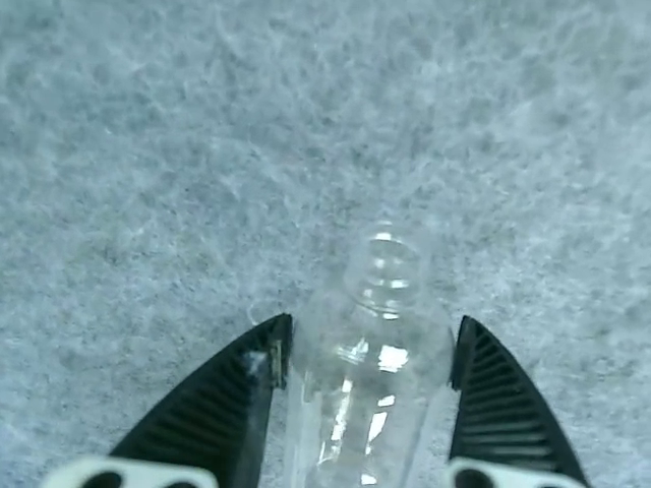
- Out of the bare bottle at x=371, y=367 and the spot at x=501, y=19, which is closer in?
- Looking at the bare bottle at x=371, y=367 and the spot at x=501, y=19, the camera sits closer to the spot at x=501, y=19.
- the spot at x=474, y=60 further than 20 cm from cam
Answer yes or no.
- No.
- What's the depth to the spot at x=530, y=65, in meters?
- The spot at x=530, y=65 is at a depth of 0.096 m.
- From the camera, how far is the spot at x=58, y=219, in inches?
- In this image, the depth of the spot at x=58, y=219 is roughly 5.3 in.
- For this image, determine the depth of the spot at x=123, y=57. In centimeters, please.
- Seen from the camera, the spot at x=123, y=57 lies at a depth of 10.7 cm.
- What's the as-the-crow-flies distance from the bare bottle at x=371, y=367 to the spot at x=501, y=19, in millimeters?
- Measured in 3D, the distance from the bare bottle at x=371, y=367 to the spot at x=501, y=19 is 95 mm.
